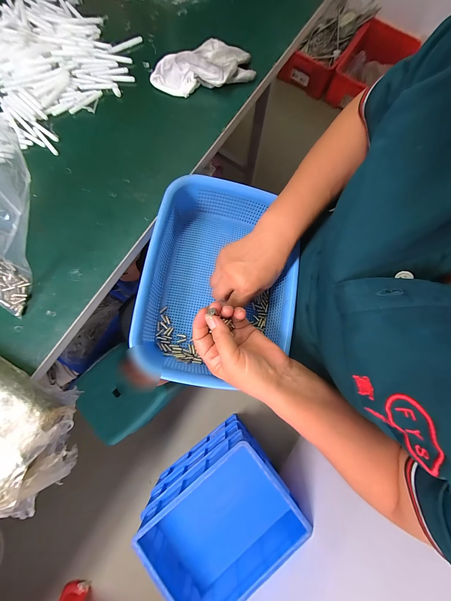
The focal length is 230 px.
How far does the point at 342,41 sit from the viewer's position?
1087mm

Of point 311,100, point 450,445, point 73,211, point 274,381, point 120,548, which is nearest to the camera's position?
point 450,445

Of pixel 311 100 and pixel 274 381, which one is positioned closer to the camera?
pixel 274 381

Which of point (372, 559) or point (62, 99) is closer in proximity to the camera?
point (62, 99)

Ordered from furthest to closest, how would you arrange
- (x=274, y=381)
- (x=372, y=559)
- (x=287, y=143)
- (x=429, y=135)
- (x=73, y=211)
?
(x=287, y=143), (x=372, y=559), (x=73, y=211), (x=274, y=381), (x=429, y=135)

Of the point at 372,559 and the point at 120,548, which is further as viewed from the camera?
the point at 120,548

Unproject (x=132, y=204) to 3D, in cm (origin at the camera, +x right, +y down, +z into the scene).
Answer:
(-13.3, -13.8, 32.5)

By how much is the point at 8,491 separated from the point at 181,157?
451mm

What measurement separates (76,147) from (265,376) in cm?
42.2

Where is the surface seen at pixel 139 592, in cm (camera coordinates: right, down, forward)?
(-34.1, 115.2, 89.4)

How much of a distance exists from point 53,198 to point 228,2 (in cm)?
46.0

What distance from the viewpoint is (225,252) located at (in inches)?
12.31

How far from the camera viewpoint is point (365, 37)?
1.111m

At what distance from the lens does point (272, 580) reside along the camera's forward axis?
58.0 cm

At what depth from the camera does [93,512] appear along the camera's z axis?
94.4cm

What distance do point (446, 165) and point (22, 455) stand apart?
0.445 meters

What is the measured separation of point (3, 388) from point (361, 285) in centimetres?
37.1

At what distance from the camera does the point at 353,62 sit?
45.54 inches

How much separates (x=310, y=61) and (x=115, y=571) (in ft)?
7.957

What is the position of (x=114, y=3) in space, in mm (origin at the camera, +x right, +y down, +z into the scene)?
(-189, -505, 385)

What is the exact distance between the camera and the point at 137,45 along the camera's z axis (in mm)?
372

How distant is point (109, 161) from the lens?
13.16 inches

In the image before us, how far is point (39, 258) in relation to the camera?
0.312 m
